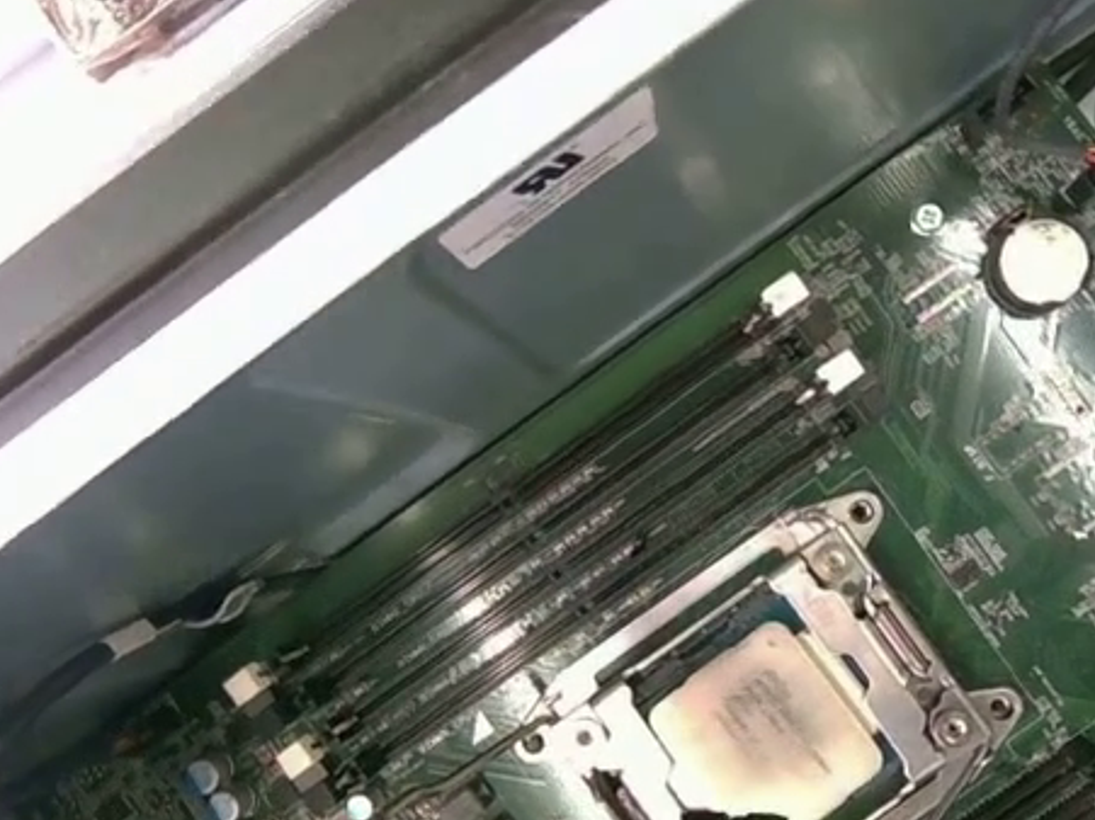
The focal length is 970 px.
With columns numbered from the right edge, is the column shift that would bring the silvery cpu cover at (877,602) to the centre negative or positive?

Positive

To centre the silvery cpu cover at (877,602) in the photo, should the camera be panned right or left?

Right

If someone looks at this photo as it is, which side, right or left, should they search for the chip at (766,719)?

Right

